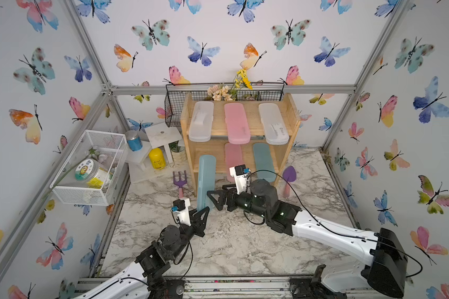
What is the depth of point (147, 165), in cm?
111.5
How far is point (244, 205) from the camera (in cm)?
62.6
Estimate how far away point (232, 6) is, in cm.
73.6
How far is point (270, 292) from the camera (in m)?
0.75
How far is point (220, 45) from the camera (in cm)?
84.1
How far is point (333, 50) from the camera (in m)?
0.85
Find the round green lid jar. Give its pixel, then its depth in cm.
(89, 170), 64.0 cm
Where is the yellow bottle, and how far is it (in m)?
(158, 162), 1.060 m
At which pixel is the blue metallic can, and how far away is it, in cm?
(134, 141), 97.4 cm
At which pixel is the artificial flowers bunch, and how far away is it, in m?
(220, 92), 0.829 m
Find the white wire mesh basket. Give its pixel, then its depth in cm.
(92, 175), 63.7 cm
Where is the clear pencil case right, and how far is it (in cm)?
(275, 129), 67.1 cm
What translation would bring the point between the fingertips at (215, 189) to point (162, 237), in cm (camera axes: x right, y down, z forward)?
-14.3, 11.8, -15.4
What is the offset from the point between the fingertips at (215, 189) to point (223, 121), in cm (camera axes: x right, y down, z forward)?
2.8, -24.3, 0.0
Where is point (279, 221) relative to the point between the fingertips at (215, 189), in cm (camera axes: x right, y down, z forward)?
18.2, 7.0, -16.4
